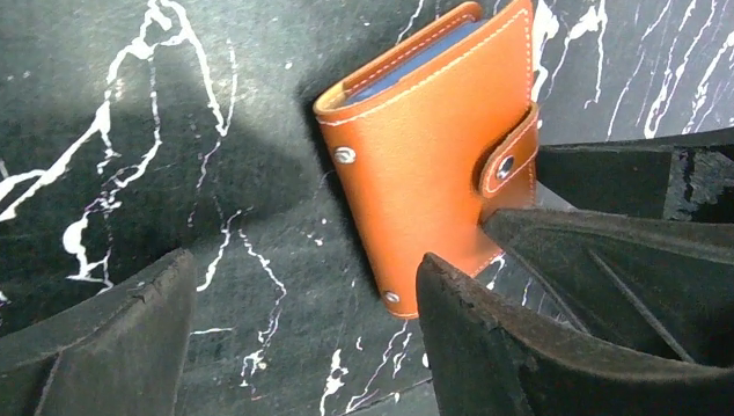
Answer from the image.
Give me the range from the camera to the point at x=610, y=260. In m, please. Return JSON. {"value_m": 0.172}
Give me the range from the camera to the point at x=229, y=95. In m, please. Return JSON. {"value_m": 0.131}
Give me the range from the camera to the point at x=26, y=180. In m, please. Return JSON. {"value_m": 0.108}
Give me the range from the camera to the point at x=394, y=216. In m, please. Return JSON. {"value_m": 0.170}
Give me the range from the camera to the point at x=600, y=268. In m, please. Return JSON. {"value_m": 0.174}
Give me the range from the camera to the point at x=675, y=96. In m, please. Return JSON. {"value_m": 0.308}
